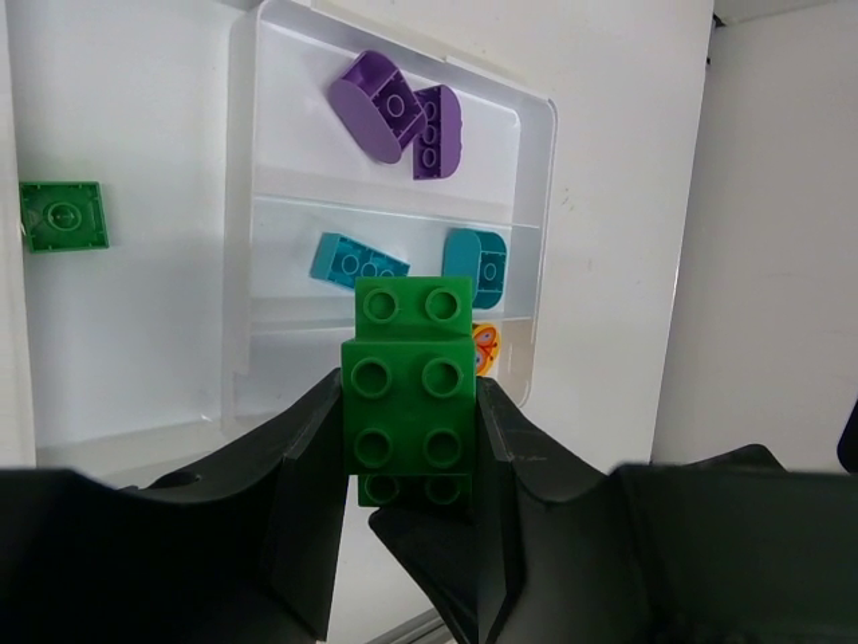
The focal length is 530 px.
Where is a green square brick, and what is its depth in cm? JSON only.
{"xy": [409, 392], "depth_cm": 12.6}
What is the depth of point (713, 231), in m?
0.767
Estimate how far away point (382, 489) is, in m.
0.141
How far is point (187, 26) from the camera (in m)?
0.279
